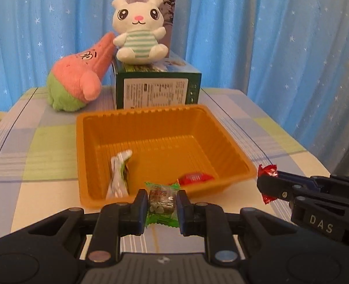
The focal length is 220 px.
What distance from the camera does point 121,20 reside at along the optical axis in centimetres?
42.6

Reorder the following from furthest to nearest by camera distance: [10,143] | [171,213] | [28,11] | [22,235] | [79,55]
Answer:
[28,11]
[79,55]
[10,143]
[171,213]
[22,235]

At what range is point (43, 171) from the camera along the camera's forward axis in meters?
0.342

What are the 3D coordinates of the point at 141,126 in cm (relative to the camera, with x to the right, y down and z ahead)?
(-6.7, -3.1, 43.2)

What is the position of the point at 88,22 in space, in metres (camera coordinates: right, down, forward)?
(-0.330, -0.465, 0.700)

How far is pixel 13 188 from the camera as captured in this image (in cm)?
29.5

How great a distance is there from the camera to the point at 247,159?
1.170 ft

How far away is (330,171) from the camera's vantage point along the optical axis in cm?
102.2

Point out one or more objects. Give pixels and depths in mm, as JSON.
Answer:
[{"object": "red snack", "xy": [195, 178], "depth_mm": 327}, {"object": "checked tablecloth", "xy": [24, 161], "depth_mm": 348}, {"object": "green box", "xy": [157, 90], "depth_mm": 488}, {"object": "white bunny plush", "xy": [140, 34], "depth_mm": 437}, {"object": "green-wrapped candy", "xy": [162, 200], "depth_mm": 134}, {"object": "orange tray", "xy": [88, 161], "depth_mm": 319}]

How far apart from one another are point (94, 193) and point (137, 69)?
290 mm

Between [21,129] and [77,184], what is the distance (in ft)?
0.798

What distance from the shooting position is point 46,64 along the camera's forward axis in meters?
0.754

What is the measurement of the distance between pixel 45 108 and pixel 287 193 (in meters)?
0.589

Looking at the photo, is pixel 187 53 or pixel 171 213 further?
pixel 187 53

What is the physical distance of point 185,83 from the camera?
501mm

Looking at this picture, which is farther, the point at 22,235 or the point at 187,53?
the point at 187,53

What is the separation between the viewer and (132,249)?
0.265m

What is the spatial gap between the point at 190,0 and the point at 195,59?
256 millimetres
